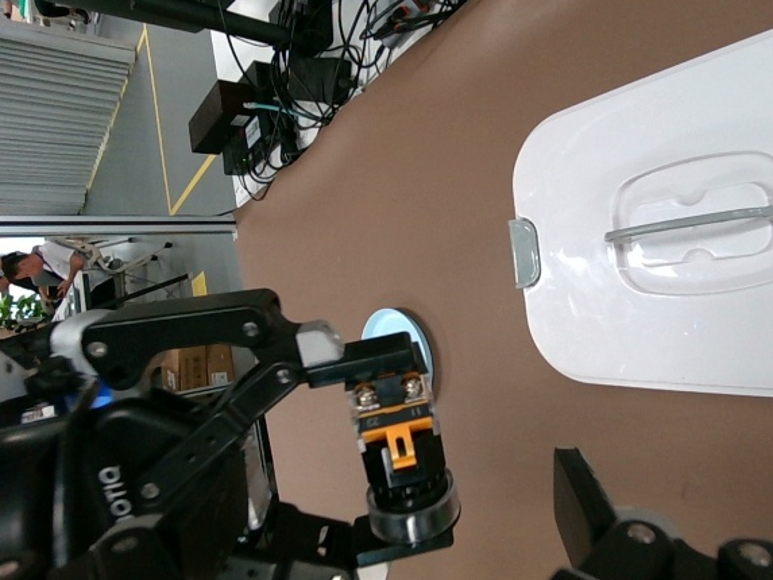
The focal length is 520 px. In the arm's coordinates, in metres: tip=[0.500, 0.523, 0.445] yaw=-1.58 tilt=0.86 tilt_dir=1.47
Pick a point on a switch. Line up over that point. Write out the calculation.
Switch: at (399, 437)
Where the gripper would land: (742, 339)
Error right in the image ≈ -0.025 m
Error up in the image ≈ -0.005 m
Image right, in the arm's axes = (cos(yaw), sin(yaw)) = (cos(-1.58), sin(-1.58)) = (-0.009, -1.000)
Image up, in the arm's axes = (-sin(yaw), cos(yaw)) = (1.000, -0.009)
Move = error right * image right + error up * image up = -0.025 * (-0.009, -1.000) + (-0.005) * (1.000, -0.009) = (-0.005, 0.025) m
New position = tip + move = (0.500, 0.523) + (-0.005, 0.025) = (0.495, 0.548) m
Distance to move = sqrt((-0.005)^2 + 0.025^2) = 0.025 m
Lined up before the move (within 0.02 m)? 0.025 >= 0.02, so no
